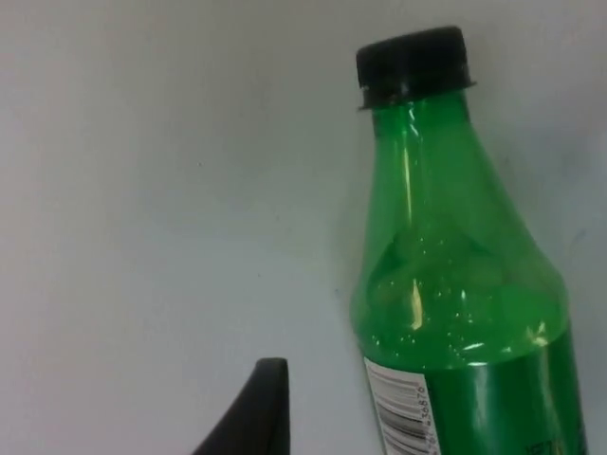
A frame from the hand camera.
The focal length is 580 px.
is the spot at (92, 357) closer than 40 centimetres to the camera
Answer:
yes
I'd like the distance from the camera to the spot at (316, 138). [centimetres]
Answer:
about 19.4 centimetres
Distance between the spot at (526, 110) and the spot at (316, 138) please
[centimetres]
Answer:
about 7.1 centimetres
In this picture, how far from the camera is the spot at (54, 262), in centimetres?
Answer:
about 19.9 centimetres
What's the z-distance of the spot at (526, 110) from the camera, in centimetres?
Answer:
about 19.6 centimetres
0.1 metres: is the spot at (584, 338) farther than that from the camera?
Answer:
yes
